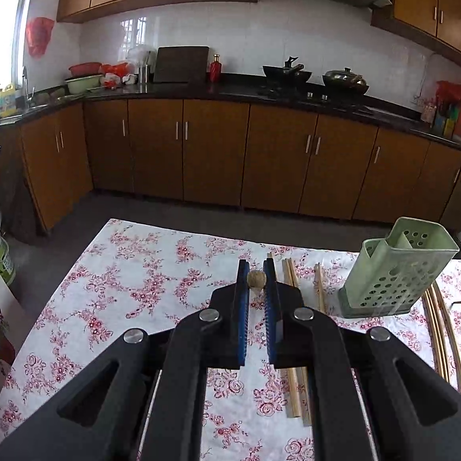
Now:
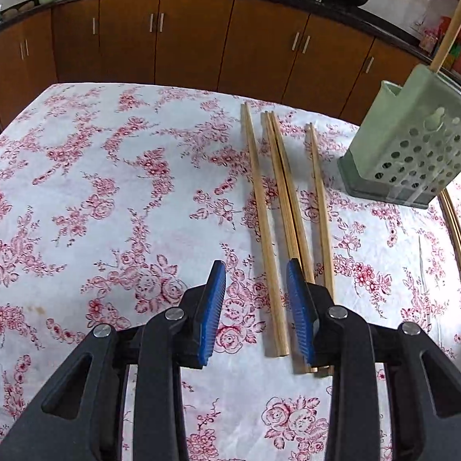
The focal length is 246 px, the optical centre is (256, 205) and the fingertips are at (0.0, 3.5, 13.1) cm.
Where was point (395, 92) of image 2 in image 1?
[369, 254]
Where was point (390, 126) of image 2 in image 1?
[366, 278]
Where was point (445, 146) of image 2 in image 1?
[410, 277]
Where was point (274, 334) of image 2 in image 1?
[292, 405]
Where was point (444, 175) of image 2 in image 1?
[416, 291]
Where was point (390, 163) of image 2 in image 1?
[370, 296]
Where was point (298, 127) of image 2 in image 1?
[309, 268]
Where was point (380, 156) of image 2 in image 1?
[361, 295]
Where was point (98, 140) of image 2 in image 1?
[169, 288]
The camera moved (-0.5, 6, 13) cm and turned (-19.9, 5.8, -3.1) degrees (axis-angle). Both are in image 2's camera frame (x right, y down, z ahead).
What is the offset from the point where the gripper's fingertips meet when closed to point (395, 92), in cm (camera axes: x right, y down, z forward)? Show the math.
Same point in image 1: (369, 254)
Lens distortion: too large to triangulate
Estimated depth ~ 18.6 cm
Right of the camera ~ 13.0 cm
Down from the camera ~ -10.5 cm
Offset = (right, down, depth) - fingertips = (13.0, -10.5, 18.6) - (0.0, 3.5, 13.1) = (13.0, -14.0, 5.5) cm
Would closing now pinch that exact spot? no
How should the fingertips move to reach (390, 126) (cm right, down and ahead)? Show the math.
Same point in image 1: (366, 278)
Lens distortion: too large to triangulate
Estimated depth ~ 17.5 cm
Right of the camera ~ 11.1 cm
Down from the camera ~ -6.6 cm
Offset = (right, down, depth) - fingertips = (11.1, -6.6, 17.5) - (0.0, 3.5, 13.1) = (11.1, -10.1, 4.4) cm
Would closing now pinch that exact spot? no
